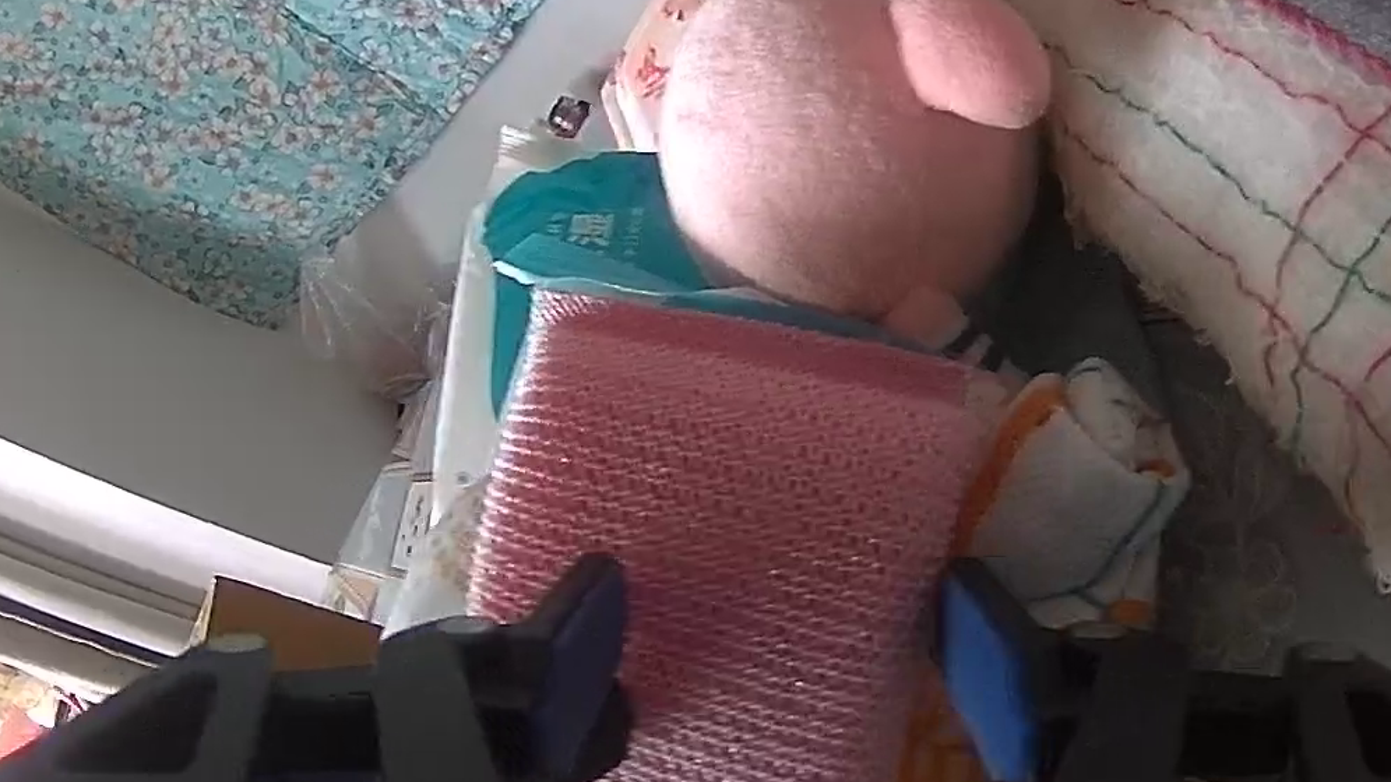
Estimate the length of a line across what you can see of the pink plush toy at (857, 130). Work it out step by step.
Real span ≈ 5.8 cm
Opposite edges: (706, 6), (1007, 253)
Span in pixels = √((1007 − 706)² + (253 − 6)²) = 389 px
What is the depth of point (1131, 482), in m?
0.138
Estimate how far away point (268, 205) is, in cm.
182.7
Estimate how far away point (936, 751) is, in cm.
12.8
